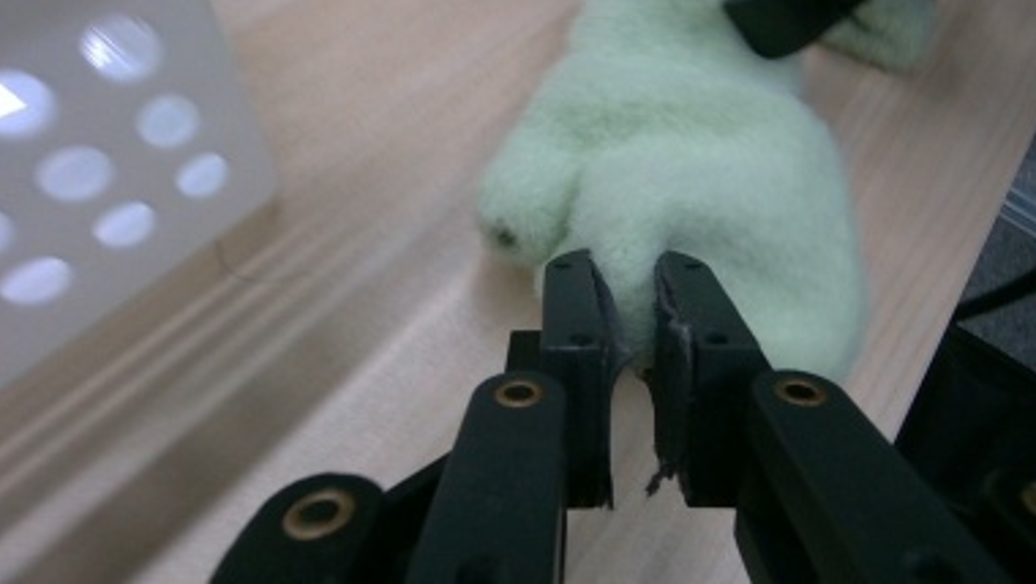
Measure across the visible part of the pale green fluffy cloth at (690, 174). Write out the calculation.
Physical size ≈ 7.5 cm
Endpoints: (540, 88), (862, 272)
Size in the image = √((862 - 540)² + (272 - 88)²) = 371 px
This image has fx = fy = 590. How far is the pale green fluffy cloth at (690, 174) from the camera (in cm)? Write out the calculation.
Depth = focal length × physical size / size in the image = 590 × 7.5 / 371 = 11.9 cm
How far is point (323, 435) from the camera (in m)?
0.112
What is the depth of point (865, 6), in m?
0.178
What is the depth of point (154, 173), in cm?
10.0
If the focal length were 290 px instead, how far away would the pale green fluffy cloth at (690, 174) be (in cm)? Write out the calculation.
Depth = focal length × physical size / size in the image = 290 × 7.5 / 371 = 5.9 cm
